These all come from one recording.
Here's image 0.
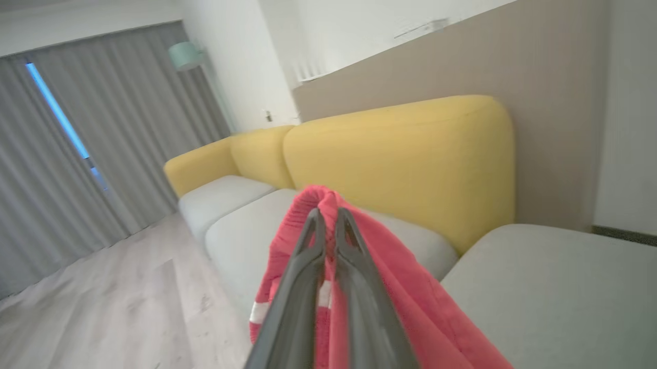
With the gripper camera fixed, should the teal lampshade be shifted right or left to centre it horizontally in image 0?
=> Right.
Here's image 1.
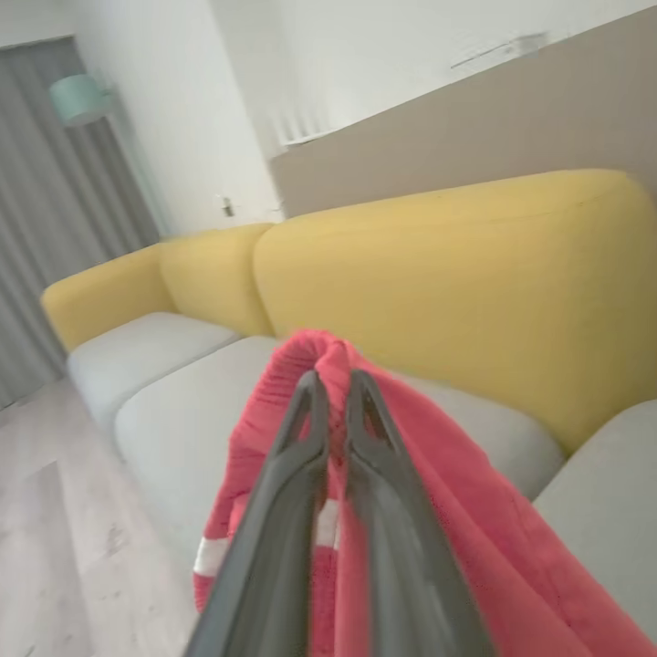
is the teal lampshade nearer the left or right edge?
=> Left.
